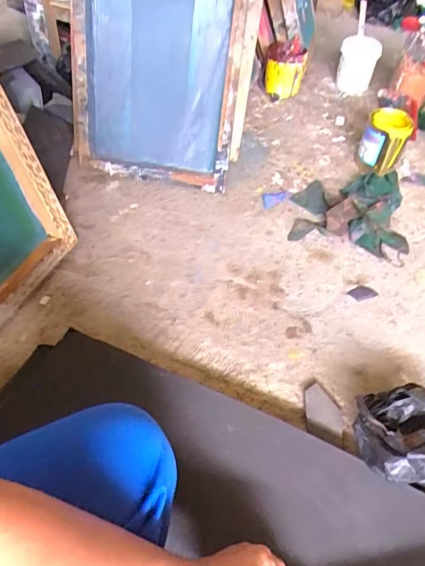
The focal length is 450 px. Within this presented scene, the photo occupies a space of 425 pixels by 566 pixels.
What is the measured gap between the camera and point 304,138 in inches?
47.67

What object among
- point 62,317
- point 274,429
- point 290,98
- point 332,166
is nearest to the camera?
point 274,429

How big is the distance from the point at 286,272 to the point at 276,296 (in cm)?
7.0

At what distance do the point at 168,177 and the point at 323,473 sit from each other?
73.0 cm

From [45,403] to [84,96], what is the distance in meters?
0.67

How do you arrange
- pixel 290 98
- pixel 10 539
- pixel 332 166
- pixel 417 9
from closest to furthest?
1. pixel 10 539
2. pixel 332 166
3. pixel 290 98
4. pixel 417 9

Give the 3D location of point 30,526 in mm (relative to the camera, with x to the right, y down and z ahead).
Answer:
(-128, 171, 317)

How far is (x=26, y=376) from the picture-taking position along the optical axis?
710 mm

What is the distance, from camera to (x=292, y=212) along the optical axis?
1016mm

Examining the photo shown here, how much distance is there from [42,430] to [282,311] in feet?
1.58

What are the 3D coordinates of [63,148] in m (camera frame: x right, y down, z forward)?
(-0.364, -0.327, 1.101)

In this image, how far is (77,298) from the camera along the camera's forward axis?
844mm

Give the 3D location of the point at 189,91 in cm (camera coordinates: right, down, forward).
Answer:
(-5.2, -42.4, 100.1)

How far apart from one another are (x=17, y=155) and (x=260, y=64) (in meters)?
0.88

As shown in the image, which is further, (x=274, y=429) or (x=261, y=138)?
(x=261, y=138)

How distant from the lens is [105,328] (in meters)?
0.81

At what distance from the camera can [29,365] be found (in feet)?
2.37

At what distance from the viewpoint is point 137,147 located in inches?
42.69

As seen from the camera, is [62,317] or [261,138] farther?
[261,138]

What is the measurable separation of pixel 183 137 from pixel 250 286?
412 mm

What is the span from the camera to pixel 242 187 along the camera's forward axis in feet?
3.55

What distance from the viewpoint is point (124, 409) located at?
525mm

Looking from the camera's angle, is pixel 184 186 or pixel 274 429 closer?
pixel 274 429
